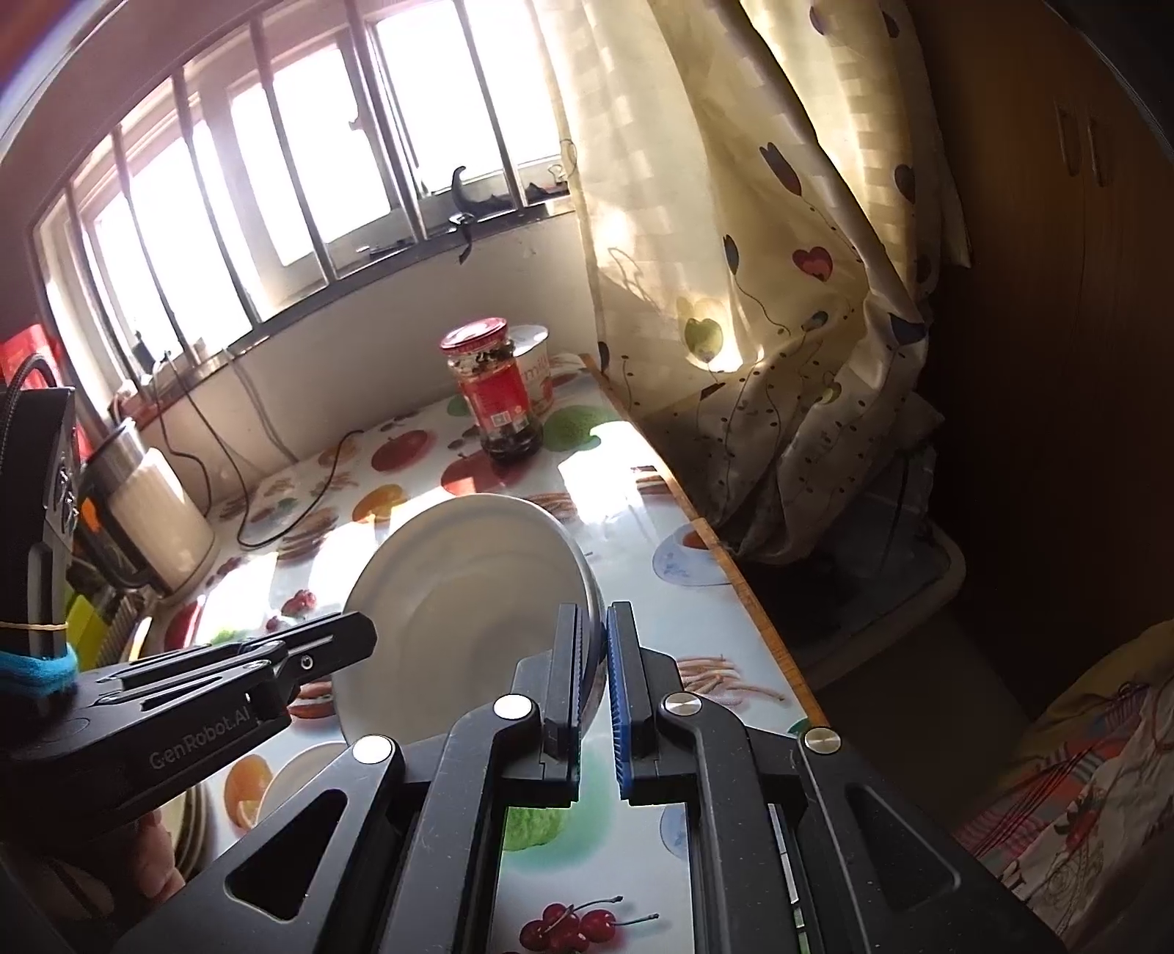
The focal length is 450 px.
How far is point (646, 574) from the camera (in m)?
0.30
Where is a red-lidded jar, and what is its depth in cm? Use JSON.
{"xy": [478, 349], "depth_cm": 36.8}
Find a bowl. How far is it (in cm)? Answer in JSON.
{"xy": [462, 591], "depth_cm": 16.7}
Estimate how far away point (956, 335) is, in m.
0.53
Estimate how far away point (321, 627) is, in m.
0.14
